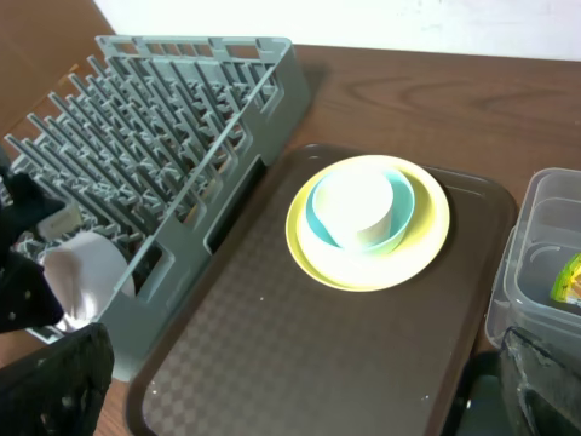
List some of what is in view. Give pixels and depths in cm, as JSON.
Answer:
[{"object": "white bowl", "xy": [80, 277], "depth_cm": 40.9}]

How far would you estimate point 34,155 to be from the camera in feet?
2.105

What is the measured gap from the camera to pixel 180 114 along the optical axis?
650 mm

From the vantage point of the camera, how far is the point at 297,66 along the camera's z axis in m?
0.541

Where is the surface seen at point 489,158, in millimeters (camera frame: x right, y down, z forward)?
(239, -72, 464)

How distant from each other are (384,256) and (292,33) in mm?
501

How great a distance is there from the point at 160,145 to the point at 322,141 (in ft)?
0.833

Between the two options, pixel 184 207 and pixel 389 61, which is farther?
pixel 389 61

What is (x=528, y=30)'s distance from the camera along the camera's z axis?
1.686 ft

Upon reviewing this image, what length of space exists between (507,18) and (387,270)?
0.390m

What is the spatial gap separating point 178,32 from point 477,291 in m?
0.830

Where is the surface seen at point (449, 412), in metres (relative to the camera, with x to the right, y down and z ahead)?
(0.135, 0.164, 0.327)

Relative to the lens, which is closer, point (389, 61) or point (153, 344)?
point (153, 344)

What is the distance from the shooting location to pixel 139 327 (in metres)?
0.423

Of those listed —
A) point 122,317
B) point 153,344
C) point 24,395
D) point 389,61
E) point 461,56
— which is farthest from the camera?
point 389,61

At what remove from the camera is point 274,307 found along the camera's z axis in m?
0.434

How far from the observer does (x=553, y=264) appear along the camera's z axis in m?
0.368

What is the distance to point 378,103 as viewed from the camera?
57.5cm
